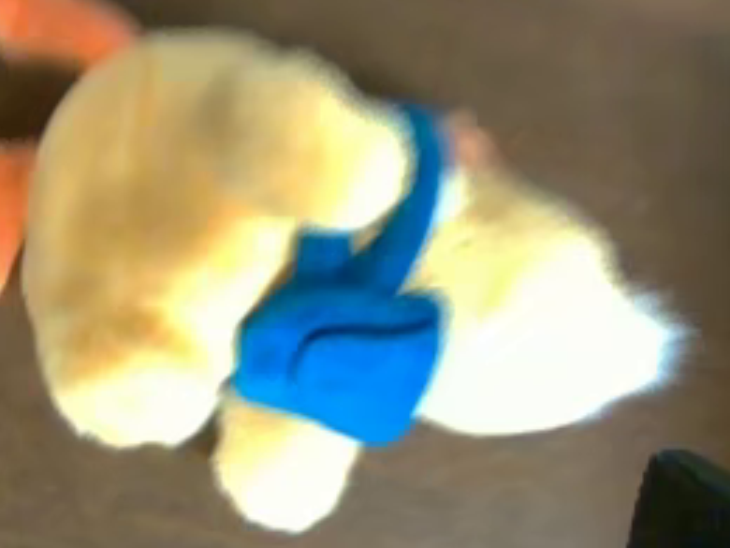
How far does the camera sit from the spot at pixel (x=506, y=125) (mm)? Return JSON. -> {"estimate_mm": 230}
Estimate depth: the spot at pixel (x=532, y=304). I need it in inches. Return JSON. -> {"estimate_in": 7}
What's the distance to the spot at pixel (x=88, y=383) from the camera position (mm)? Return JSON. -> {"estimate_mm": 143}
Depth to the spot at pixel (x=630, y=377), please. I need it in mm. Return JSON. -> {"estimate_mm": 193}
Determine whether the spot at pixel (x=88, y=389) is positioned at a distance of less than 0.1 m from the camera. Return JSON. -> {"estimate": false}
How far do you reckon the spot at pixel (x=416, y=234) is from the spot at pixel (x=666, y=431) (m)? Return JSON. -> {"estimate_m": 0.11}
